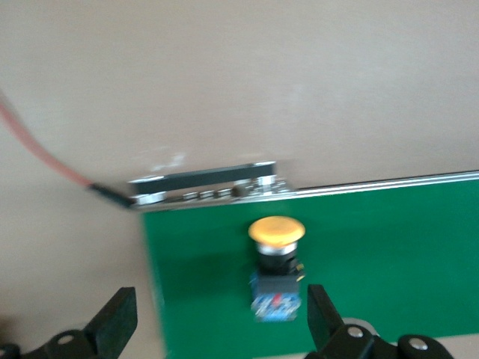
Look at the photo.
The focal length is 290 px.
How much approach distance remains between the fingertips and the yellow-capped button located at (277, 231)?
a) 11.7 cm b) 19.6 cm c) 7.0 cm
c
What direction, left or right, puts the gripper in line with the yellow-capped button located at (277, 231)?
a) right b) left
a
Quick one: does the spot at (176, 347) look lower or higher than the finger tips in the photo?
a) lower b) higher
a
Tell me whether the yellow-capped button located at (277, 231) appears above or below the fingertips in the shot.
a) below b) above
b
